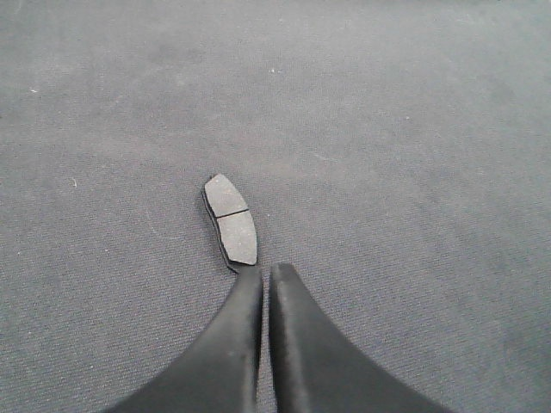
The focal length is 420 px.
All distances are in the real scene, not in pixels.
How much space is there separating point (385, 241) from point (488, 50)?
42.9cm

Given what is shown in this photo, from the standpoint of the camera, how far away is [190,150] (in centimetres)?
45.1

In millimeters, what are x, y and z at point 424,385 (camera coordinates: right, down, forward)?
(126, 158, 339)

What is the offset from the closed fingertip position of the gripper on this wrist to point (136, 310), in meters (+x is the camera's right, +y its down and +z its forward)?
(-0.103, 0.068, 0.220)

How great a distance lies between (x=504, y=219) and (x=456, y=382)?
19.2 cm

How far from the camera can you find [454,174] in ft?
1.59

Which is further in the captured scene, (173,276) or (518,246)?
(518,246)

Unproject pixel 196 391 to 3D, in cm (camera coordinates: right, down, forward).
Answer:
(-1.0, 3.0, 6.2)

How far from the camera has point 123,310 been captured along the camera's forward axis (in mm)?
339

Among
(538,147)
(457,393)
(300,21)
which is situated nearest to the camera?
(457,393)

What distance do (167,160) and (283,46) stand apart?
262 millimetres

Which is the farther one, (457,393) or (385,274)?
(385,274)

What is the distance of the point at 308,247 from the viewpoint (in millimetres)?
399

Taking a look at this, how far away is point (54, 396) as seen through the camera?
0.30m

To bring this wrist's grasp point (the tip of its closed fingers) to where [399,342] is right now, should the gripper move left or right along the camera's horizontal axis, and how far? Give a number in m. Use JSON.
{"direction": "right", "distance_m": 0.112}

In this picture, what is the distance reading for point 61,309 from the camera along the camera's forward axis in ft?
1.09

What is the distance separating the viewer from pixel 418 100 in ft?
1.83

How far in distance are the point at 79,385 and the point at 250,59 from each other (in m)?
0.42

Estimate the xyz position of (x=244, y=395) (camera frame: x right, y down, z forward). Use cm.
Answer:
(-0.3, 3.0, 6.1)

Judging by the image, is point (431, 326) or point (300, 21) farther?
point (300, 21)

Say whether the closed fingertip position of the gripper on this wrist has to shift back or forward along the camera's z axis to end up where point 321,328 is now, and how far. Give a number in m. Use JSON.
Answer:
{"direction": "back", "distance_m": 0.036}

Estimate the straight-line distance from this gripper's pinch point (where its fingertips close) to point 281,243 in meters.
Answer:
0.28

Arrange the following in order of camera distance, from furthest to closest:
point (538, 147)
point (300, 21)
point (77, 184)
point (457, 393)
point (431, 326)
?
point (300, 21), point (538, 147), point (77, 184), point (431, 326), point (457, 393)

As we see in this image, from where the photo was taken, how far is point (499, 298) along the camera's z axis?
1.297 feet

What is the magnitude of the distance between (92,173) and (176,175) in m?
0.08

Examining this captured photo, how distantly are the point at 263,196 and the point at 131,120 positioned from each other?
170 millimetres

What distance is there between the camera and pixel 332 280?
0.38 metres
